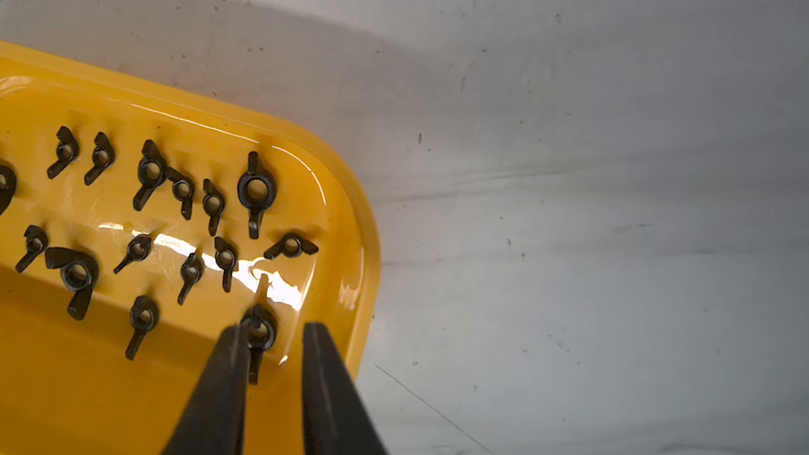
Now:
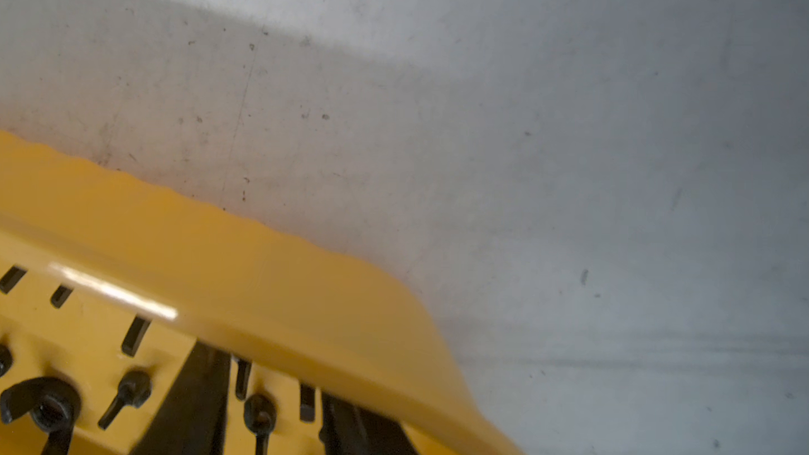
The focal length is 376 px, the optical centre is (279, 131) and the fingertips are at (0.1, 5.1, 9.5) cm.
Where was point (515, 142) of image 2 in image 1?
[371, 56]
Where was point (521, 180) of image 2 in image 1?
[377, 80]
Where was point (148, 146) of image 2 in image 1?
[150, 76]
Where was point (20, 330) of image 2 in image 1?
[56, 217]
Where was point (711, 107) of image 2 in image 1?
[472, 29]
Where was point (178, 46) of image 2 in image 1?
[170, 10]
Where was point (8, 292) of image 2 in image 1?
[52, 180]
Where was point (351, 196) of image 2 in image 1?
[280, 99]
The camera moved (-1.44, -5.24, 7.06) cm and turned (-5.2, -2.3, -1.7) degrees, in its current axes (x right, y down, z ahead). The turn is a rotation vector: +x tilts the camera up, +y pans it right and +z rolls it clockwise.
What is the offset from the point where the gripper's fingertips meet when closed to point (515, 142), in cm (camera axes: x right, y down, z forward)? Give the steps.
Match in image 1: (371, 56)
Lens distortion: small
Corrected for the turn = (371, 56) rotated by (5.2, 2.3, 1.7) degrees = (392, 22)
Shift in x = 392 - 515 = -123 px
Pixels from centre = 392 - 279 = 113 px
Depth = (focal length * move right - pixels from centre * move ahead) / shift = (376 * (-1.44) - 113 * 7.06) / (-123) = (-541.44 - 797.78) / (-123) = -1339.22 / (-123) = 10.9 cm
Right of the camera = (x - centre x) * depth / focal length = (515 - 279) * 10.9 / 376 = 6.8 cm
Down from the camera = (y - centre y) * depth / focal length = (142 - 131) * 10.9 / 376 = 0.3 cm
From the fingertips = (right, down, depth) - fingertips = (6.8, 0.3, 10.9) - (0.1, 5.1, 9.5) = (6.7, -4.8, 1.4) cm
Between the fingers? no
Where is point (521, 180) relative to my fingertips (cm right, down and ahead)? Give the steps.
Match in image 1: (377, 80)
Lens distortion: small
Corrected for the turn = (377, 80) rotated by (5.2, 2.3, 1.7) degrees = (397, 47)
Shift in y = 47 - 180 = -133 px
Pixels from centre = 47 - 131 = -84 px
Depth = (focal length * move down - pixels from centre * move ahead) / shift = (376 * (-5.24) - (-84) * 7.06) / (-133) = (-1970.24 - (-593.04)) / (-133) = -1377.2 / (-133) = 10.4 cm
Right of the camera = (x - centre x) * depth / focal length = (521 - 279) * 10.4 / 376 = 6.7 cm
Down from the camera = (y - centre y) * depth / focal length = (180 - 131) * 10.4 / 376 = 1.4 cm
From the fingertips = (right, down, depth) - fingertips = (6.7, 1.4, 10.4) - (0.1, 5.1, 9.5) = (6.6, -3.7, 0.9) cm
Between the fingers? no
